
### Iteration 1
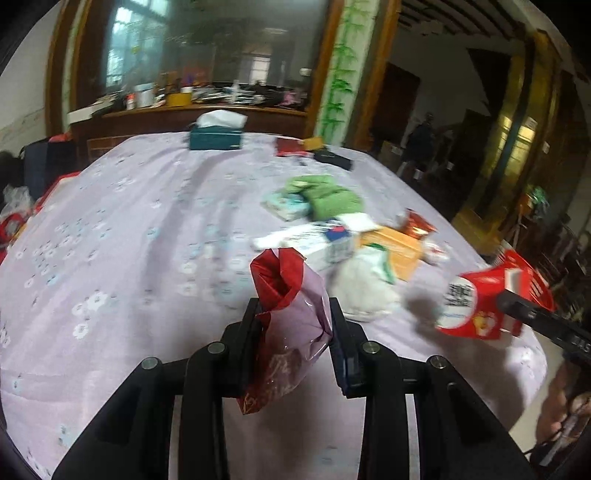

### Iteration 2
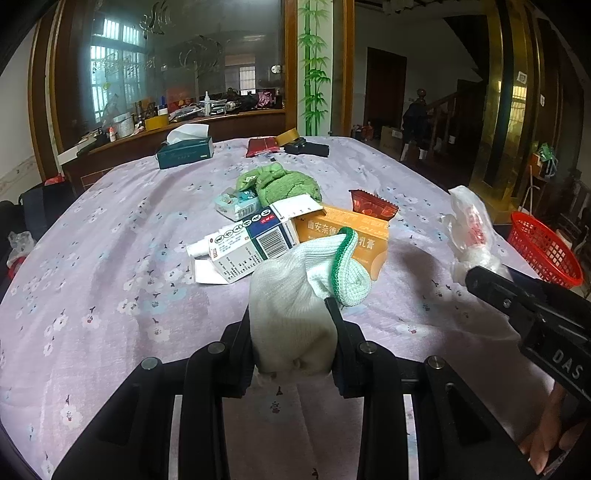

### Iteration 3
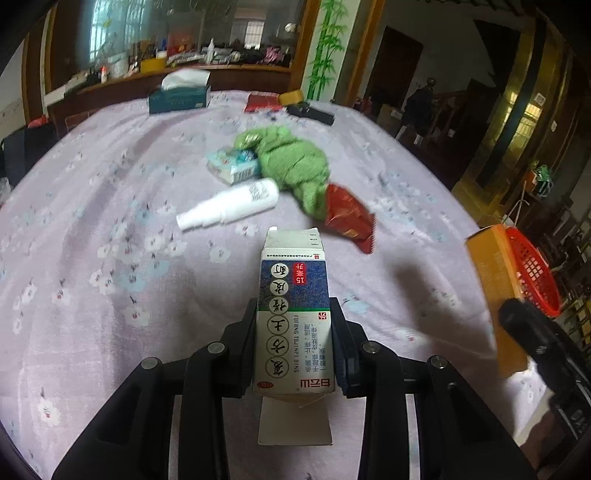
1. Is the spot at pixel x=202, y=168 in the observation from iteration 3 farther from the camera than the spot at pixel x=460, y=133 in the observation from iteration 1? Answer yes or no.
No
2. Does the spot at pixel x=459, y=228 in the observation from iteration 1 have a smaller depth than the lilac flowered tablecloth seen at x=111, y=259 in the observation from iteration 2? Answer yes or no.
No
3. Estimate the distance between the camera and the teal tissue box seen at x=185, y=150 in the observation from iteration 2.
0.49 m
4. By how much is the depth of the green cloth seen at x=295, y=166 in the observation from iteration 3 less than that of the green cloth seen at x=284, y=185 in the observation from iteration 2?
0.04 m
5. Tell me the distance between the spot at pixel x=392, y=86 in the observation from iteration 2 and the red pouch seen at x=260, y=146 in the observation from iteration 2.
4.75 m
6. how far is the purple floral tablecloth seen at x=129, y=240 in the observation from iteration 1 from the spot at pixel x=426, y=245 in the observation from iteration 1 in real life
0.40 m
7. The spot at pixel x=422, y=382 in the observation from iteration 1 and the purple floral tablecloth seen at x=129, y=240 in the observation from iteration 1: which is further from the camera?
The purple floral tablecloth seen at x=129, y=240 in the observation from iteration 1
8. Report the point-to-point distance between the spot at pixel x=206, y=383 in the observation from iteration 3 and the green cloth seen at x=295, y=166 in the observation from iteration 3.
0.20 m
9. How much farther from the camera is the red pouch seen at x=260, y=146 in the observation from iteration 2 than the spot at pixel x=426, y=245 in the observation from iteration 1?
0.27 m
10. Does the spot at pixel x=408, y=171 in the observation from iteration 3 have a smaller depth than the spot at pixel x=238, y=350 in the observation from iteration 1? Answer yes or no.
No
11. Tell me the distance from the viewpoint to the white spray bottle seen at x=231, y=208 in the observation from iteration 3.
0.20 m
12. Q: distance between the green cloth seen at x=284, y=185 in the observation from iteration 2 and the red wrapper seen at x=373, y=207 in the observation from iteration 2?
0.10 m
